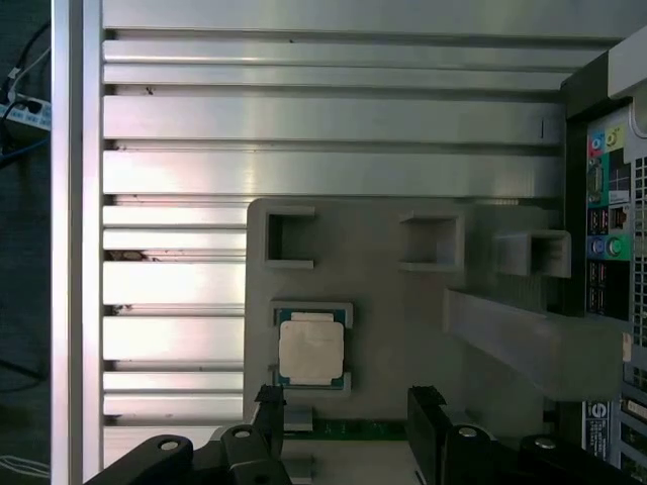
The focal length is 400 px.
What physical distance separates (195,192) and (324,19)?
0.156m

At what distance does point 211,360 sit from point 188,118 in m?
0.175

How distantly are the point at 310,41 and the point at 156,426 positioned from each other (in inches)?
11.84

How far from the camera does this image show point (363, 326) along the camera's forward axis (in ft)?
0.932

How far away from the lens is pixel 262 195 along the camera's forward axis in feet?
0.944

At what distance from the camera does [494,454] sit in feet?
0.331

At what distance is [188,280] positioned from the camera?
287 millimetres

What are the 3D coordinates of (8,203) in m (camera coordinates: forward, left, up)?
(1.070, 0.853, 0.119)

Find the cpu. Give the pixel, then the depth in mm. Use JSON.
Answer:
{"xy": [310, 350], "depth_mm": 268}

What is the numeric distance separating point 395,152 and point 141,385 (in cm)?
25.1

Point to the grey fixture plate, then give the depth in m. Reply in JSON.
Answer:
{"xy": [404, 334], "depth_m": 0.285}

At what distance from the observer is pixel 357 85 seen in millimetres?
290

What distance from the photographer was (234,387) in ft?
0.945

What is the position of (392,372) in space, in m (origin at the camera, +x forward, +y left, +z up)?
(0.285, -0.050, -0.089)

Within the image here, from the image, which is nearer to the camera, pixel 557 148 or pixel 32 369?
pixel 557 148

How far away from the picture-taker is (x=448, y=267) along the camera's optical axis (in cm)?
24.6

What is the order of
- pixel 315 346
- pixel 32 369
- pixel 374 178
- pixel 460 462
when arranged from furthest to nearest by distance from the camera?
pixel 32 369
pixel 374 178
pixel 315 346
pixel 460 462

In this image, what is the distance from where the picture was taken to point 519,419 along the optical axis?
288 millimetres

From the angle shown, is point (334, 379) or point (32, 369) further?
point (32, 369)
